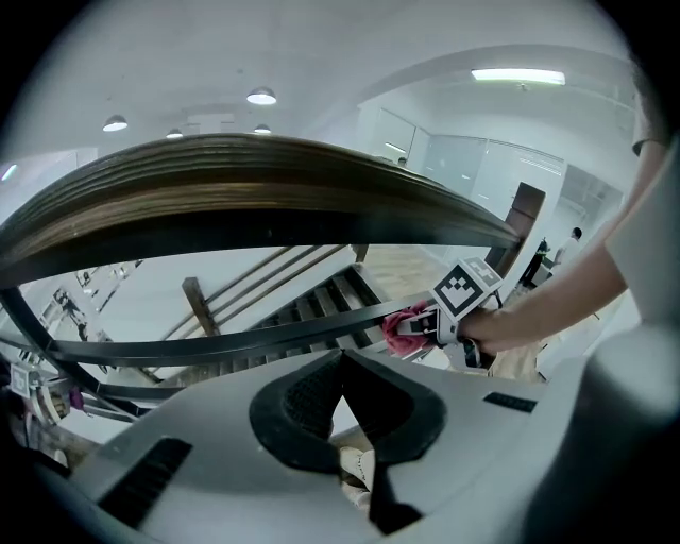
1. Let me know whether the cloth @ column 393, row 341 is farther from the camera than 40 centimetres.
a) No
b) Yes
a) No
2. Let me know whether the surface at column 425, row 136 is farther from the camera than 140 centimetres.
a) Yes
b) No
a) Yes
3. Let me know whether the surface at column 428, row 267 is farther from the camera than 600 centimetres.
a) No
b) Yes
a) No
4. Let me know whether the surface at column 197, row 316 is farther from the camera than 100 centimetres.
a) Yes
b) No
a) Yes
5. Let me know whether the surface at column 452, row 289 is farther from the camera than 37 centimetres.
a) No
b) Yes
a) No
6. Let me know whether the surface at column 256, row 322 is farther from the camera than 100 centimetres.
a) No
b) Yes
b) Yes
